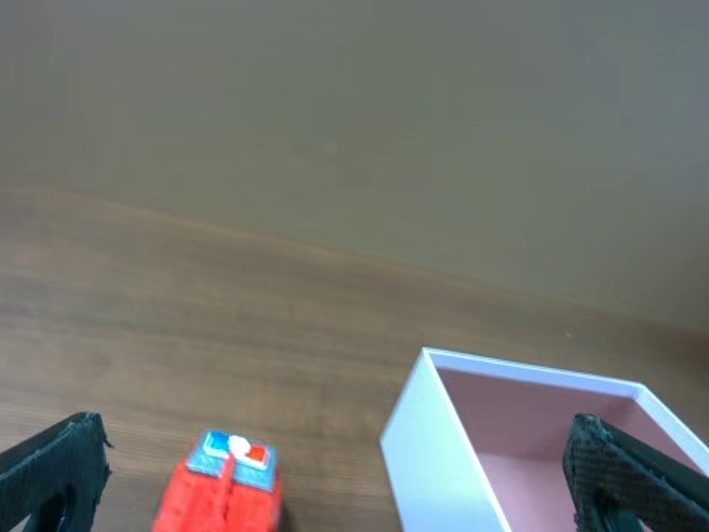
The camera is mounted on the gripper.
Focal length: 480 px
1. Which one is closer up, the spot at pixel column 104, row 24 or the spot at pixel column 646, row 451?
the spot at pixel column 646, row 451
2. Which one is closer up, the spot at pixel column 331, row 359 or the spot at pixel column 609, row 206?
the spot at pixel column 331, row 359
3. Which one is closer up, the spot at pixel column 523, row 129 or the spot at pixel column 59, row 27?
the spot at pixel column 59, row 27
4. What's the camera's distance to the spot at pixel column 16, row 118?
52 cm
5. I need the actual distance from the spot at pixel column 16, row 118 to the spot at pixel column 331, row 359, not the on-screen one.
45 cm
